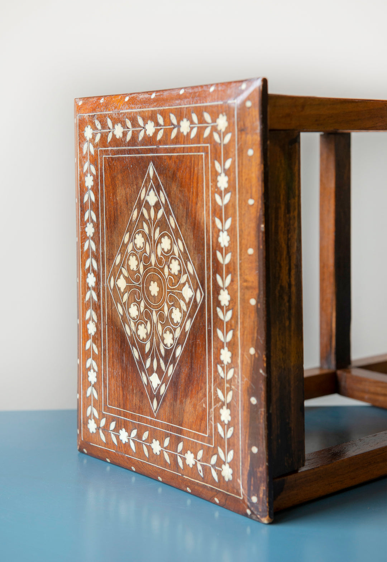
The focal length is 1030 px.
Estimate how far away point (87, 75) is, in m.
1.363
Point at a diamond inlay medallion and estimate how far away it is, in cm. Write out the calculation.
Position in the image: (154, 288)
Edges: (151, 163), (156, 413)
Apparent span = √((156 − 151)² + (413 − 163)²) = 250 px
Physical span ≈ 25.5 cm
Distance = focal length × physical span ÷ apparent span = 1030 × 25.5 ÷ 250 = 105.1 cm
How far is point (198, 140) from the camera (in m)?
0.989
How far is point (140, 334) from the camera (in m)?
1.079
